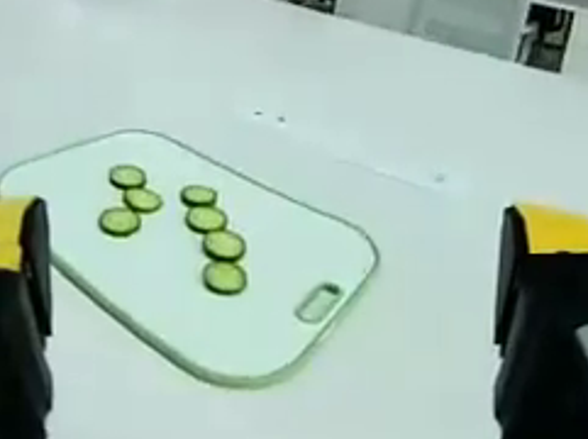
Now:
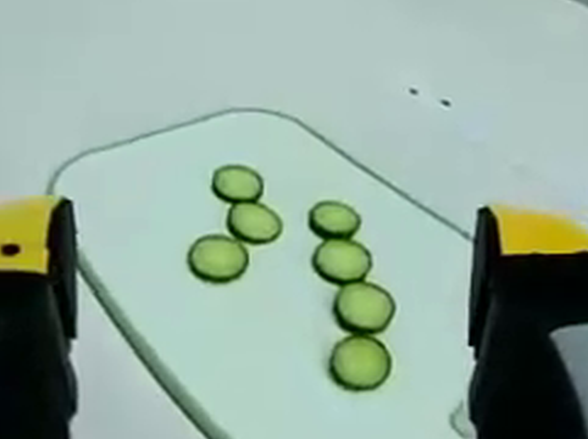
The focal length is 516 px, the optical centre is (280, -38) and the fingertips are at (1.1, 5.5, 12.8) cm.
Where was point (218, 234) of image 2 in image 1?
[118, 207]
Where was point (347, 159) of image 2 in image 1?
[205, 159]
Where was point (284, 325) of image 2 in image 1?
[169, 258]
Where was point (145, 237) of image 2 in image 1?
[68, 212]
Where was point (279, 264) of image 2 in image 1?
[162, 223]
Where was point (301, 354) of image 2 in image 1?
[183, 274]
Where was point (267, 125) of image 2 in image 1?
[145, 140]
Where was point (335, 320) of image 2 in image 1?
[205, 254]
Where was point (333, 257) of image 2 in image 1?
[199, 217]
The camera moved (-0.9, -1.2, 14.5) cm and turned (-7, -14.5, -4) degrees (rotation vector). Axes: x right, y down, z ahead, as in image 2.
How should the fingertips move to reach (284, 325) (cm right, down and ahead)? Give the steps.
Same point in image 1: (169, 258)
Lens distortion: too large to triangulate
Depth by eye ≈ 20.9 cm
Right of the camera ≈ 0.2 cm
Down from the camera ≈ 18.0 cm
Offset = (right, down, depth) - fingertips = (0.2, 18.0, 20.9) - (1.1, 5.5, 12.8) = (-0.9, 12.5, 8.1) cm
Would the fingertips close on that exact spot? no
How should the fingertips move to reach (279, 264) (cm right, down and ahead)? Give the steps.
Same point in image 1: (162, 223)
Lens distortion: large, but it mostly cancels out here
Without the rotation = (162, 223) rotated by (7, 14.5, 4) degrees = (283, 138)
Parallax in y = 138 - 264 = -126 px
Pixels from centre = 138 - (-38) = 176 px
Depth = (focal length × move down - pixels from centre × move ahead) / parallax = (516 × (-1.2) - 176 × 14.5) / (-126) = (-619.2 - 2552) / (-126) = -3171.2 / (-126) = 25.2 cm
Right of the camera ≈ -0.1 cm
Down from the camera ≈ 16.9 cm
Offset = (right, down, depth) - fingertips = (-0.1, 16.9, 25.2) - (1.1, 5.5, 12.8) = (-1.2, 11.4, 12.4) cm
Would the fingertips close on that exact spot? no
